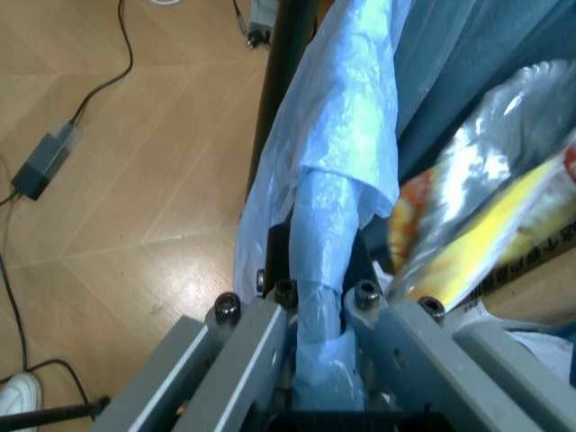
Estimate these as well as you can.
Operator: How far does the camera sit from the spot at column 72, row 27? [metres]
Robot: About 0.805 m.
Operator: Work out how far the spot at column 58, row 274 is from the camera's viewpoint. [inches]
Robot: About 26.6 in.
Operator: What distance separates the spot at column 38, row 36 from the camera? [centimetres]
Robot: About 78.5 cm.
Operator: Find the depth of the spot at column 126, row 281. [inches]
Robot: About 27.5 in.
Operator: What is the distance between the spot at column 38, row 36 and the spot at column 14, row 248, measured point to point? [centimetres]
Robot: About 44.2 cm.
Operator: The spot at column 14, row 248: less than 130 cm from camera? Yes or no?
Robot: Yes.
